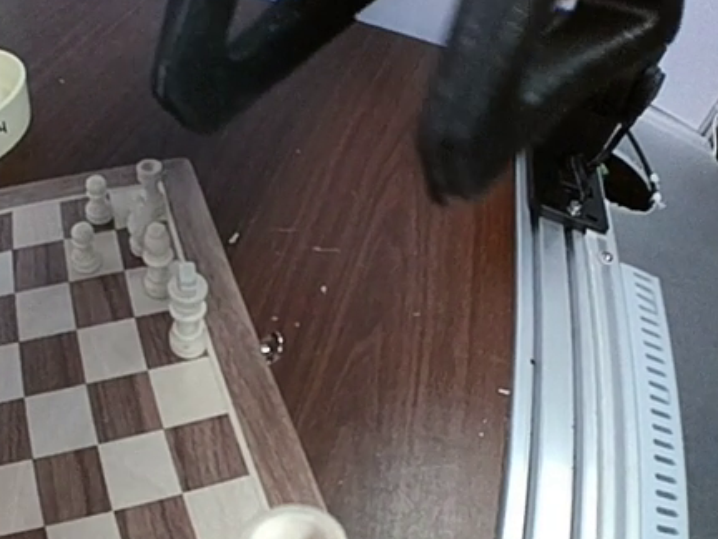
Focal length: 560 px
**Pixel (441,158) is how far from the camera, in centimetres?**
Roughly 7.2 cm from the viewpoint.

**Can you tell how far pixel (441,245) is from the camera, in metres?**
It's roughly 0.375 m from the lens.

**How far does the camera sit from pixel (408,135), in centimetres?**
45.2 cm, roughly.

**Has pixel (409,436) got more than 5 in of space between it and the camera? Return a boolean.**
true

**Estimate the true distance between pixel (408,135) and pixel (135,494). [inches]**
About 13.6 in.

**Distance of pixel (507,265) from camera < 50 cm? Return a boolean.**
true

